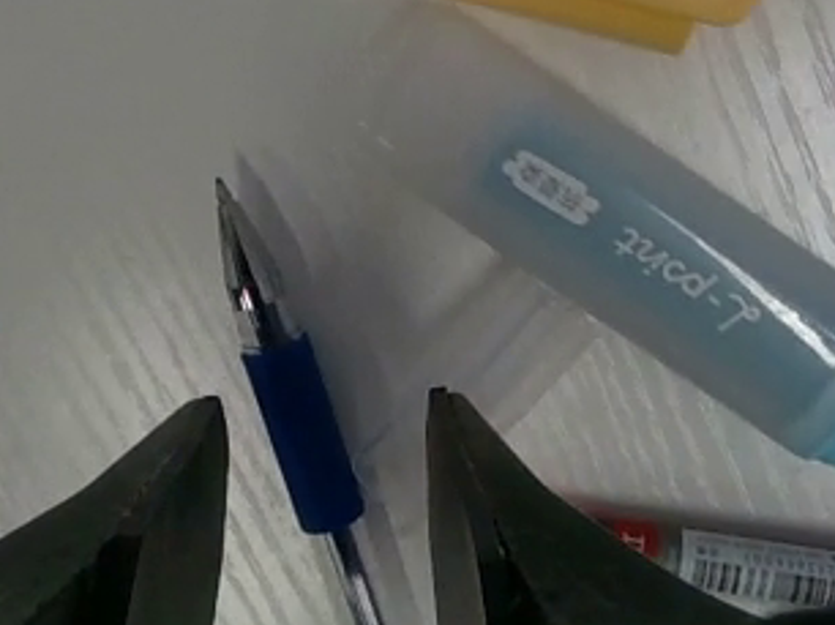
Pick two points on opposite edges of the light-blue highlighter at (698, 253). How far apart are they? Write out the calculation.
True span ~ 2.3 cm
Endpoints: (638, 342), (735, 200)
Span in pixels = sqrt((735 - 638)**2 + (342 - 200)**2) = 172 px
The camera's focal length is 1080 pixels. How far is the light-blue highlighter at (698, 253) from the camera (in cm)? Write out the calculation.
Distance = focal length * true span / span in pixels = 1080 * 2.3 / 172 = 14.4 cm
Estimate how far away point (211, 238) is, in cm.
16.1
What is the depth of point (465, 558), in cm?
8.8
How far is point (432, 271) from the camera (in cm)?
15.8
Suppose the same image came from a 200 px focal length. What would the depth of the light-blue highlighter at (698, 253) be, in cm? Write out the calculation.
Distance = focal length * true span / span in pixels = 200 * 2.3 / 172 = 2.7 cm
